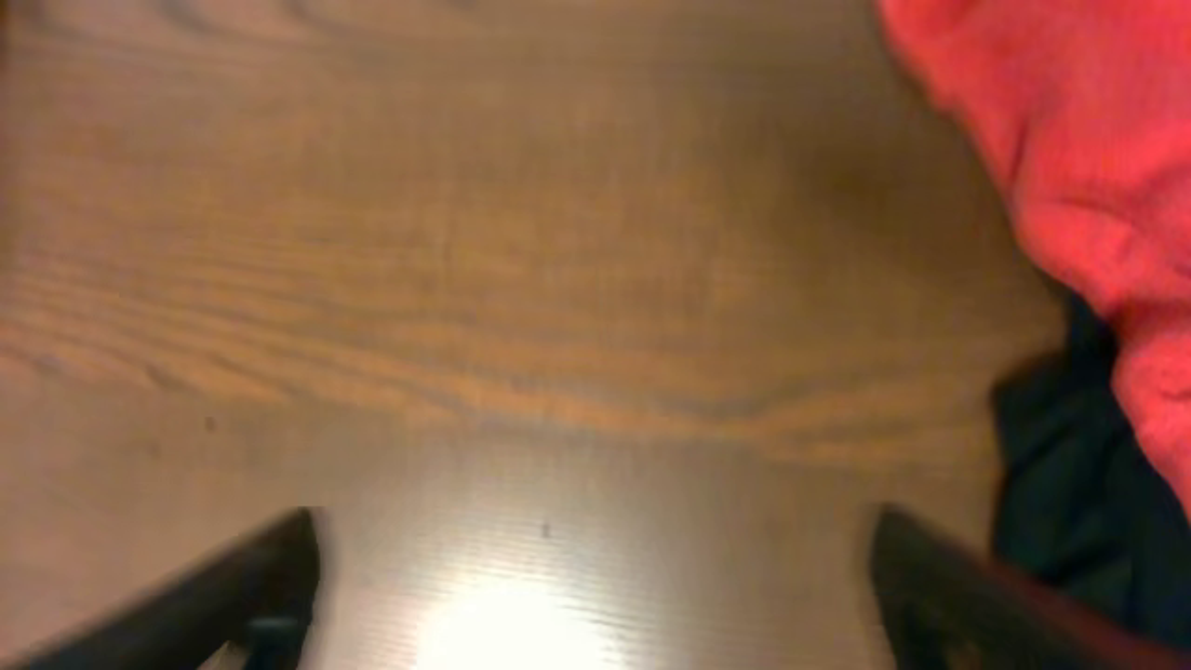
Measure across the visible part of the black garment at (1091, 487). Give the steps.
Physical size ≈ 12.2 cm
Endpoints: (1091, 313), (1091, 605)
Apparent size = 605 - 313 = 292 px
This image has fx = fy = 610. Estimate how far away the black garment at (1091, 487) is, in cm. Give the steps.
Depth = focal length * physical size / apparent size = 610 * 12.2 / 292 = 25.5 cm
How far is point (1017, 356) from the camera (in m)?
0.273
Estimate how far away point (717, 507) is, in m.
0.288
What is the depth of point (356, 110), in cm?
35.0
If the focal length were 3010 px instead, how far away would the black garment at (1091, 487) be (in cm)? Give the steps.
Depth = focal length * physical size / apparent size = 3010 * 12.2 / 292 = 125.8 cm
